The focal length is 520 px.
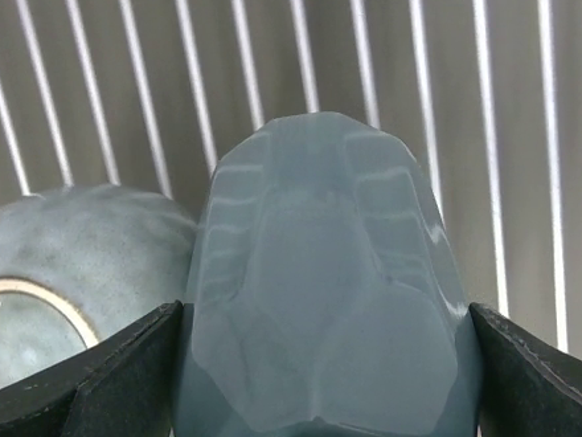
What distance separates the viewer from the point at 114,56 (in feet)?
0.87

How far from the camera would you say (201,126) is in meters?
0.27

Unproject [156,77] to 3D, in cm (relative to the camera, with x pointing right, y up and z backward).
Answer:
(-6.6, 6.9, -26.5)

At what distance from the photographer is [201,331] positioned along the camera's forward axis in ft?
0.37

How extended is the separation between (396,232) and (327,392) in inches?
1.84

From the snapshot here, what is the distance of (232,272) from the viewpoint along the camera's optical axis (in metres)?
0.12

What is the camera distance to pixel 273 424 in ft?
0.30

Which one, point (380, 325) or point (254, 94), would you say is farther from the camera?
point (254, 94)

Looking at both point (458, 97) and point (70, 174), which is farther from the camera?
point (70, 174)

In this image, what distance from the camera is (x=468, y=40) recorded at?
239 millimetres

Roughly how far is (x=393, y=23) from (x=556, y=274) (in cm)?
14.6

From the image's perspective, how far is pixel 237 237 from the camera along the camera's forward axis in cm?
12.8

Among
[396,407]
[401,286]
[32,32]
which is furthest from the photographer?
[32,32]

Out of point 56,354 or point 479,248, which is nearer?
point 56,354

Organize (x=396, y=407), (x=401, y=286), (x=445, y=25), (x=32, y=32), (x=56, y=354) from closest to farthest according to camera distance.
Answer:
(x=396, y=407)
(x=401, y=286)
(x=56, y=354)
(x=445, y=25)
(x=32, y=32)

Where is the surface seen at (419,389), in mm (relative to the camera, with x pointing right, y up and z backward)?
(25, -33, -97)

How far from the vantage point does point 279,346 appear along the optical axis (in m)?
0.10

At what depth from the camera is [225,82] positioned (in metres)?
0.26

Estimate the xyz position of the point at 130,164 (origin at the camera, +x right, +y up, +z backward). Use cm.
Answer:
(-8.3, 2.7, -27.4)

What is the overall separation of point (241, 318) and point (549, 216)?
19.4cm

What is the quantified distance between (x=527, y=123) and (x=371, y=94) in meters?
0.07

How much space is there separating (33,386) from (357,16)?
0.21 metres

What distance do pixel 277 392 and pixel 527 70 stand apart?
20.7 centimetres
